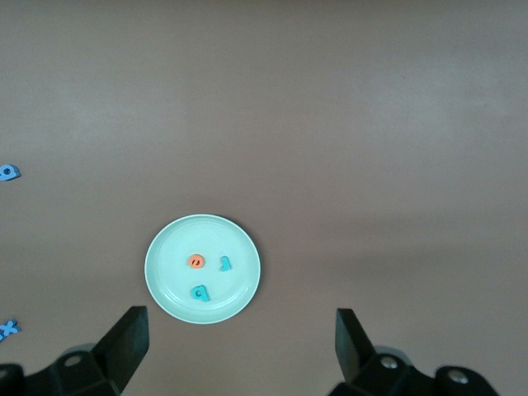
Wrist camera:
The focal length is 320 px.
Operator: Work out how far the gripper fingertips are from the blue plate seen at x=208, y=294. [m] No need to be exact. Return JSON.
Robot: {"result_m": 0.44}
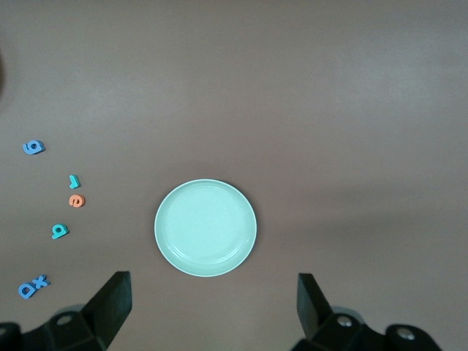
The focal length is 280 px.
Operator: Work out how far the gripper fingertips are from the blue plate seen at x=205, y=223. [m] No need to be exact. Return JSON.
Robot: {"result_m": 0.41}
